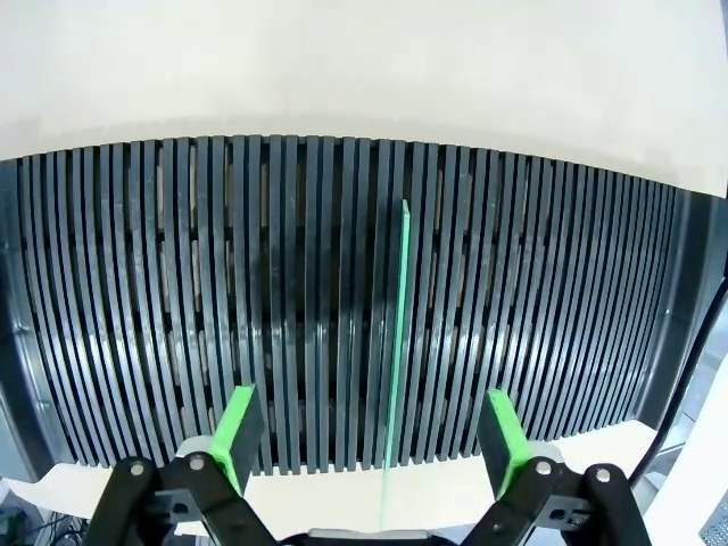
What depth does the camera see the ribbed rack at (172, 296) at, in cm? Just the number.
17.3
Depth of pixel (286, 199) from the viewer, in cm? Just the number.
17.2
How far does the camera sit from pixel (444, 435), in cm? Just the number.
22.5
I want to know how far pixel (676, 506) is from the camera. Measure in cm. Just the number.
40.8
Give the depth of pixel (391, 213) relative to the camera. Measure in cm. Just the number.
18.2
Looking at this photo, what's the depth of pixel (89, 137), in cm? Just the number.
16.2
